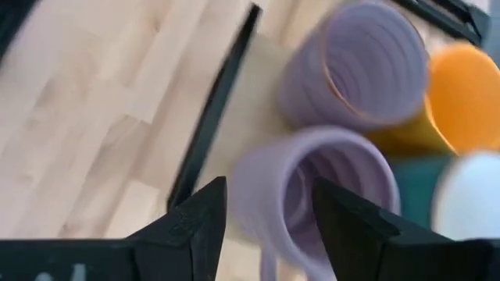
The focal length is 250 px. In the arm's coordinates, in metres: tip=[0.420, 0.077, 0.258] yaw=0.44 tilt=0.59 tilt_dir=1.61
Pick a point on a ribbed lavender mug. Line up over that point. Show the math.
Ribbed lavender mug: at (365, 176)
Spot straight below the gripper: (207, 186)
Offset right in the picture ≈ 0.086 m
Offset up in the picture ≈ 0.006 m
Picture right, in the arm's axes = (cos(yaw), sin(yaw)) = (cos(0.44), sin(0.44)) = (0.905, 0.426)
Picture up, in the arm's axes = (-sin(yaw), cos(yaw)) = (-0.426, 0.905)
Move = offset right × picture right + offset up × picture up = 0.086 × (0.905, 0.426) + 0.006 × (-0.426, 0.905) = (0.075, 0.042) m
Target = tip + move = (0.420, 0.077) + (0.075, 0.042) = (0.495, 0.119) m
Length of the move = √(0.075² + 0.042²) = 0.086 m
Lined up to begin with (within 0.02 m)? 0.086 ≥ 0.02, so no
